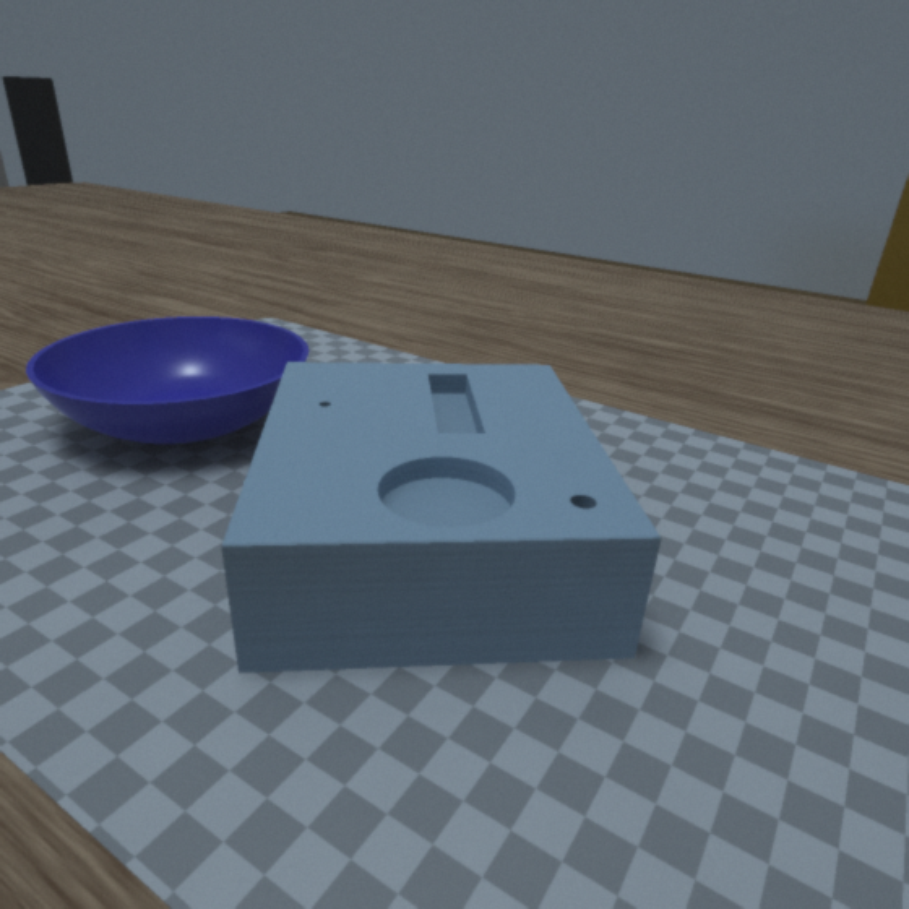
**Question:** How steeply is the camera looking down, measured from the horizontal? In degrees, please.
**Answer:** 27

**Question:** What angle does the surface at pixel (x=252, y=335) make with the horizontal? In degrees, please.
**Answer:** 66

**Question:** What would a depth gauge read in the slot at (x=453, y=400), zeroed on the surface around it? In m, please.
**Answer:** 0.010

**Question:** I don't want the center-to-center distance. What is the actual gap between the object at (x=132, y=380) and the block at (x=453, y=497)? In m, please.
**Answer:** 0.007

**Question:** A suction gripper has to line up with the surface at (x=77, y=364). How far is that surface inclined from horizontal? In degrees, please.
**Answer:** 59

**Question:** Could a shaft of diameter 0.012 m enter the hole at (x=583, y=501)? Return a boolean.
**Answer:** False

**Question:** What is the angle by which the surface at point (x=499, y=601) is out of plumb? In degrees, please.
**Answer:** 0

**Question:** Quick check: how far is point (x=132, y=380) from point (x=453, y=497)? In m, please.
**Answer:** 0.246

